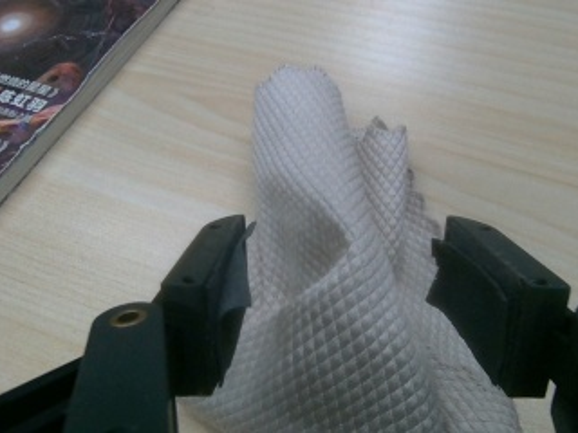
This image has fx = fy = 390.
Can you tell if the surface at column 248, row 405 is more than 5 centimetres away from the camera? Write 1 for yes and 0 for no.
1
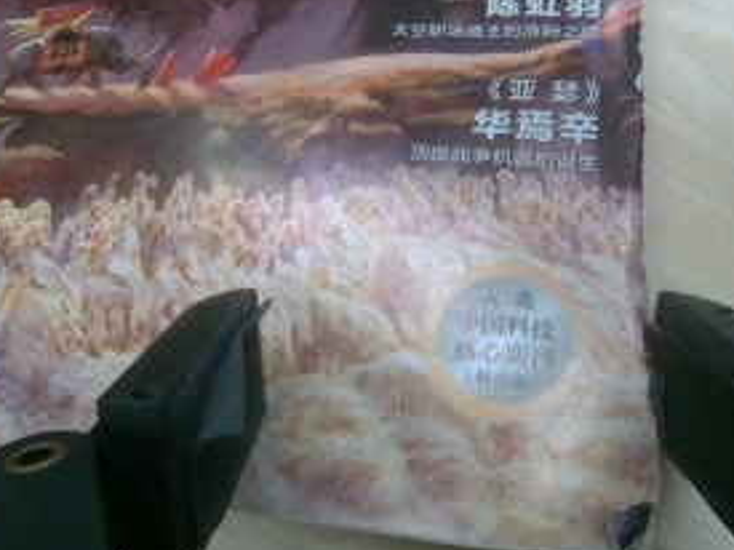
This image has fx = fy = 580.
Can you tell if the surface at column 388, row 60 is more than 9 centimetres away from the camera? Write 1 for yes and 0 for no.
1
